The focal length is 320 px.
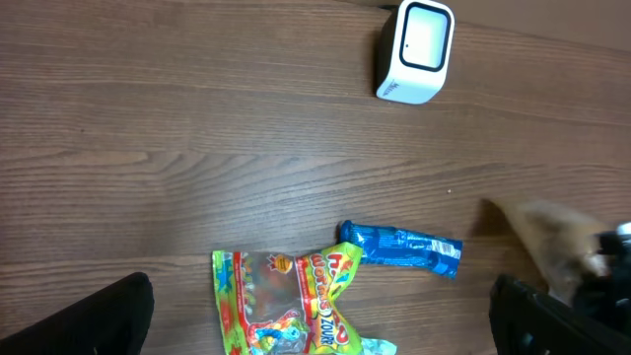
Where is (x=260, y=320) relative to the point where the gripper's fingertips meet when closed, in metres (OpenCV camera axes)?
(-0.062, 0.125, 0.261)

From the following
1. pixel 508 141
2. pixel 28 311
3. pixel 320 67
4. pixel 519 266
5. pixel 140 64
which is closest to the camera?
pixel 28 311

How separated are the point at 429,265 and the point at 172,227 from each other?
33.7 cm

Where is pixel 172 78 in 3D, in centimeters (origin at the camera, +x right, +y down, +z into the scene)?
(-18.7, -12.9, 41.1)

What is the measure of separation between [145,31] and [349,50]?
285 millimetres

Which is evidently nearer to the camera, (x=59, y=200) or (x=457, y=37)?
(x=59, y=200)

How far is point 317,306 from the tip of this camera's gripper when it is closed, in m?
0.305

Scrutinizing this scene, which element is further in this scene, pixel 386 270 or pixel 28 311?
pixel 386 270

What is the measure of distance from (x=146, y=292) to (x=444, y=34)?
480mm

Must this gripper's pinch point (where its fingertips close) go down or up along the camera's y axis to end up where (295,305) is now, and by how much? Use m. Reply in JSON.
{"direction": "down", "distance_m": 0.112}

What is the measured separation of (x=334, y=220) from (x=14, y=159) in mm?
376

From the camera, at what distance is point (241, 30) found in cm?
44.9

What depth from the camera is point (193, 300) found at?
372 mm

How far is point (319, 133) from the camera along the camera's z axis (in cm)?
45.5

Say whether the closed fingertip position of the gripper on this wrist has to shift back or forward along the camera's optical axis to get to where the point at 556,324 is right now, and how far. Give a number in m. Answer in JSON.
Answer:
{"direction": "back", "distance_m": 0.028}

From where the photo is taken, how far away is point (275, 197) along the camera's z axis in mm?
421

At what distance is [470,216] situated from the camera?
50.1cm

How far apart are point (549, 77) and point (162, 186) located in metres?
0.704

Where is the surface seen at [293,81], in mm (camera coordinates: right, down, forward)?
(-34, -139, 458)

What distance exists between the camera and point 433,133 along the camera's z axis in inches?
20.06

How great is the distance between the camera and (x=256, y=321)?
0.356 meters

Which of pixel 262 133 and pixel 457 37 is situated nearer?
pixel 262 133

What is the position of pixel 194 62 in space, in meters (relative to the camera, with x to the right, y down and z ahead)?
(-0.162, -0.154, 0.423)

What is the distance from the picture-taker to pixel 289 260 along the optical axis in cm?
38.5

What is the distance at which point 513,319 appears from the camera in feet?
0.258

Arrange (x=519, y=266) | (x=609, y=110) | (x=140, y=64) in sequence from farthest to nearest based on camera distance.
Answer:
(x=609, y=110)
(x=519, y=266)
(x=140, y=64)

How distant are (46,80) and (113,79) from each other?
2.72 inches
